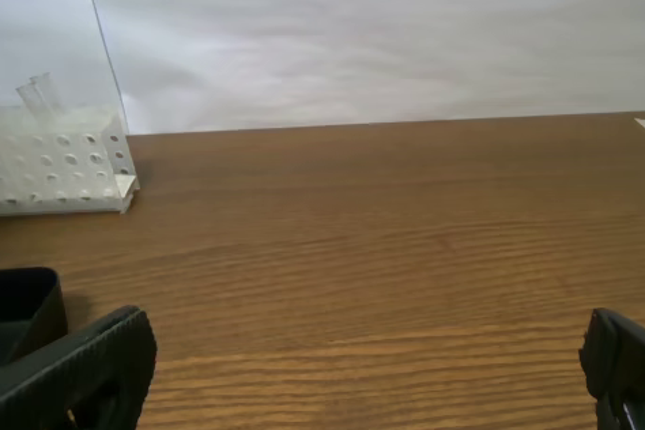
- Tell me how far into the scene the white perforated plastic rack seen at (34,159) sits, measured from the camera. Answer in centimeters. Leave out the unit.
= 40.8
- I need to center on the white perforated plastic rack seen at (34,159). Shift left or right?
= left
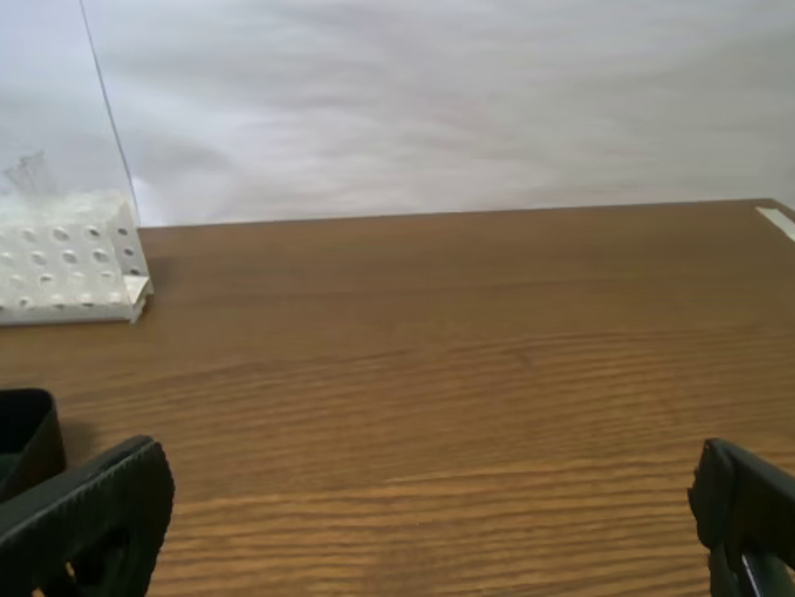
- Tell me how far into the scene the white perforated plastic rack seen at (19,259) sits, measured from the camera. Answer in centimeters. Leave out the unit.
= 40.8
- I need to center on the white perforated plastic rack seen at (19,259). Shift left or right?
= left
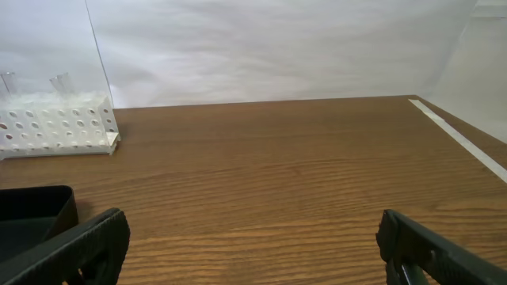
- Tell me how far into the scene the white perforated plastic rack seen at (59,123) sits, measured from the camera. Answer in centimeters. Leave out the unit.
= 40.8
- I need to center on the white perforated plastic rack seen at (59,123). Shift left or right?
= left
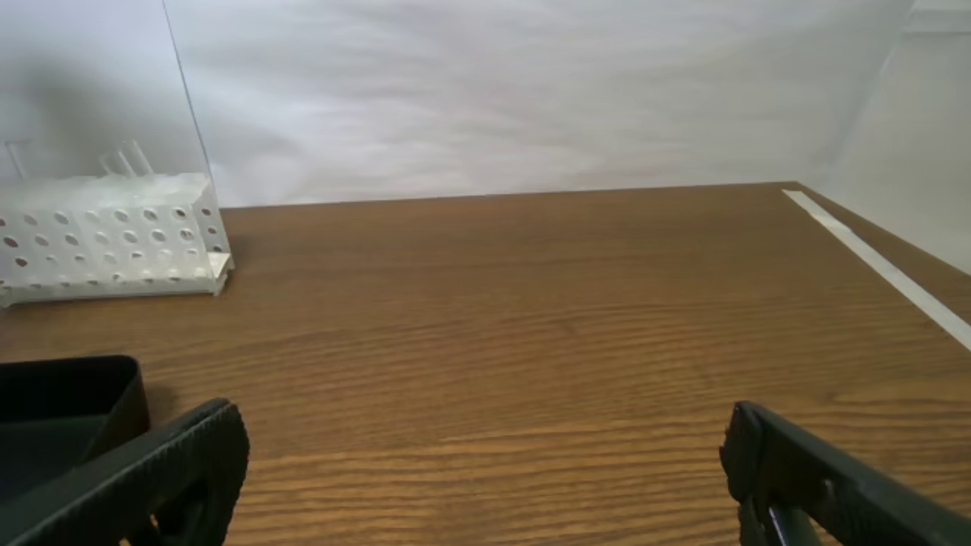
- Tell me how far into the scene the white perforated plastic rack seen at (109,235) sits, measured from the camera. Answer in centimeters. Leave out the unit.
= 40.8
- I need to center on the white perforated plastic rack seen at (109,235). Shift left or right?
= left
